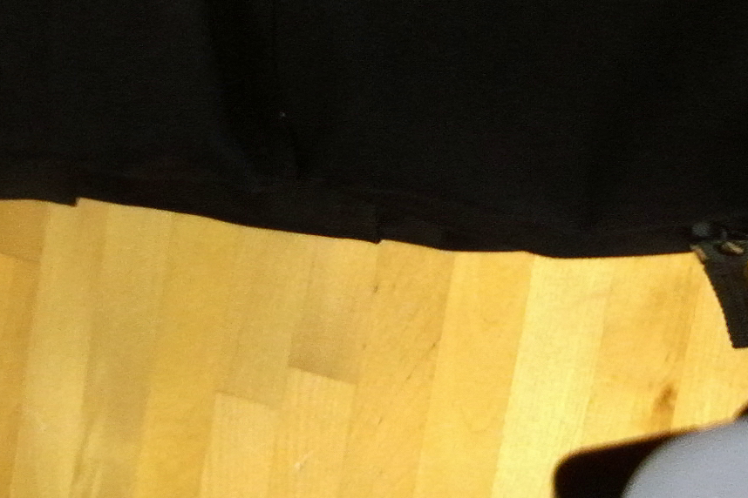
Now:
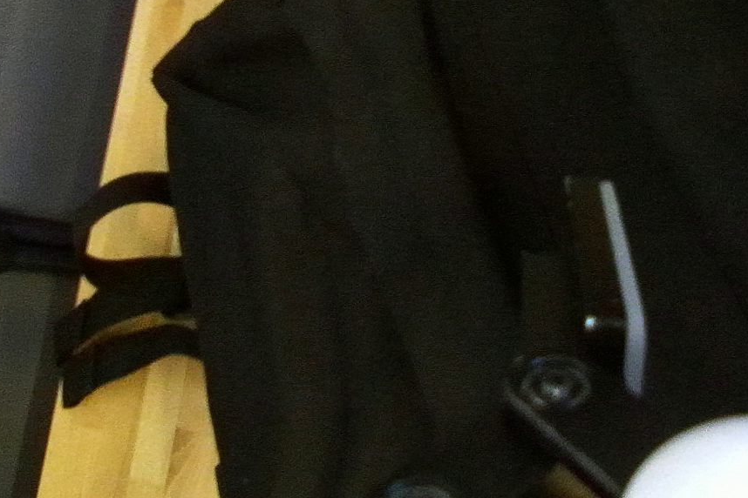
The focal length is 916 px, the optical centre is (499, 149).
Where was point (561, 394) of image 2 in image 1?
on the gripper
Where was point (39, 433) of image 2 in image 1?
out of view
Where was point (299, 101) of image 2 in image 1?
out of view
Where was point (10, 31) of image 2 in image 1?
out of view
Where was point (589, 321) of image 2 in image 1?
on the gripper
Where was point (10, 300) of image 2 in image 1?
out of view
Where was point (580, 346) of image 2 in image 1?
on the gripper
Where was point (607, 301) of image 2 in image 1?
on the gripper
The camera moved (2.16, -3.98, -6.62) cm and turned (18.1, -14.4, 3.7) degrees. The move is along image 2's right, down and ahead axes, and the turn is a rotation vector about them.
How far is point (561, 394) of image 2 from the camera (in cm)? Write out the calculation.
In image 1: it moves with the camera, so can't triangulate
Estimated depth ≈ 10.4 cm
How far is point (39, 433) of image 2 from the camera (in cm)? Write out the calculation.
In image 1: out of view, so can't triangulate
Estimated depth ≈ 67.6 cm
